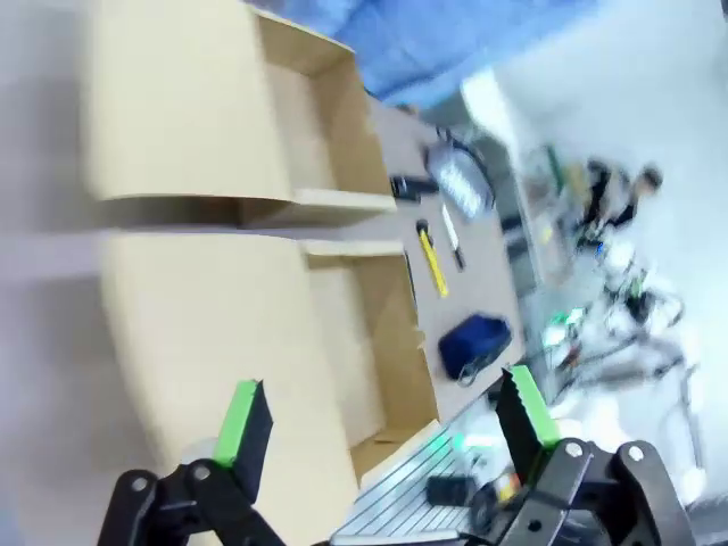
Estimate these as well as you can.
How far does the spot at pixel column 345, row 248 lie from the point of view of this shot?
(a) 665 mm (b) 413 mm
b

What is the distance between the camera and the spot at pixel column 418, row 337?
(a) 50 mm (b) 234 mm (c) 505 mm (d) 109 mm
c

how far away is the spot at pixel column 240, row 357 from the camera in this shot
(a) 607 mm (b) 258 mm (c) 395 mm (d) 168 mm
b

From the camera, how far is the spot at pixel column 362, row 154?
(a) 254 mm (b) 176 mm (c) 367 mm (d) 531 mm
d

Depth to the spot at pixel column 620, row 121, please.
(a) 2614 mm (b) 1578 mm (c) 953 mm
a

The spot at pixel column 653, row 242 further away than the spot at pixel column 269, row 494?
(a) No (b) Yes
b

